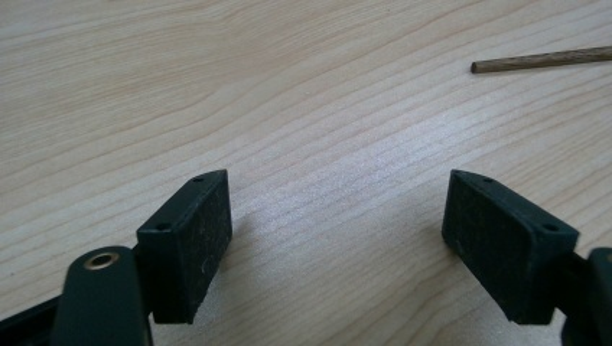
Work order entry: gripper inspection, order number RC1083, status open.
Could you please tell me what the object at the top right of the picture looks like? A thin wooden stick
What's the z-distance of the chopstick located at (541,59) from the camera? Close to 140 millimeters.
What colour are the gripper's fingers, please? The gripper's fingers are black.
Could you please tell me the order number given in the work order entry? The order number is RC1083.
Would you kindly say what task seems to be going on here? The open gripper seems to be getting ready to pick up a thin stick.
